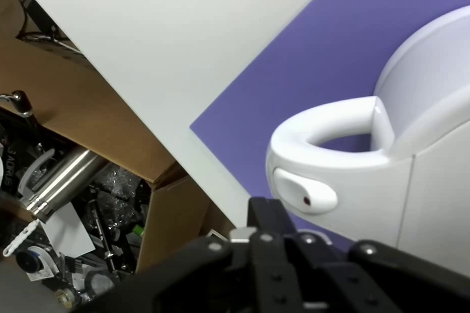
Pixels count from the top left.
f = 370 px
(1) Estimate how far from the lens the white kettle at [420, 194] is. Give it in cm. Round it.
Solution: Roughly 15 cm
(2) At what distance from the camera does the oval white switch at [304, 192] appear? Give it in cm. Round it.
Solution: Roughly 17 cm
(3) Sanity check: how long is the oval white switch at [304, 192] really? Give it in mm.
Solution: Roughly 33 mm
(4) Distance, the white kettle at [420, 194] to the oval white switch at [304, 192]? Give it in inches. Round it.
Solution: Roughly 2 in
